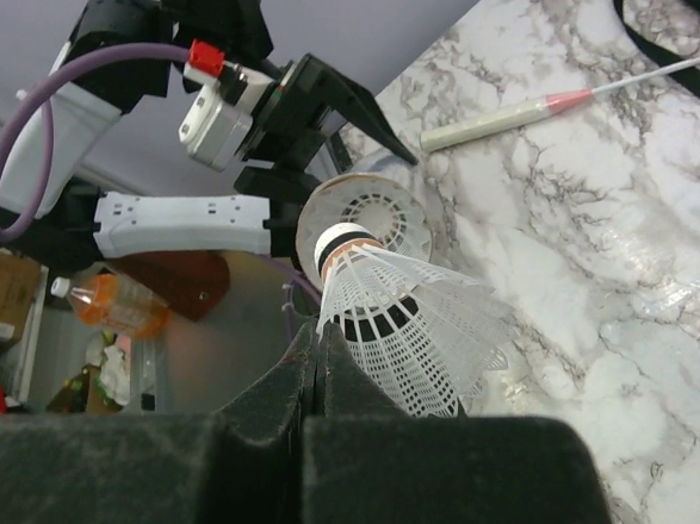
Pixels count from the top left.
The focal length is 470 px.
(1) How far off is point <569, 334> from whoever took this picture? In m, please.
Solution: About 0.438 metres.
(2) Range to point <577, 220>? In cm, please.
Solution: About 47.4 centimetres.
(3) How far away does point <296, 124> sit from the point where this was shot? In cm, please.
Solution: About 36.2 centimetres.
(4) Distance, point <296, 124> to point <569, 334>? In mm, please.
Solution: About 311 millimetres.
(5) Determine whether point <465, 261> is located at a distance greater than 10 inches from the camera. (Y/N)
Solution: Y.
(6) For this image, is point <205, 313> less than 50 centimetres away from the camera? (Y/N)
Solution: N.
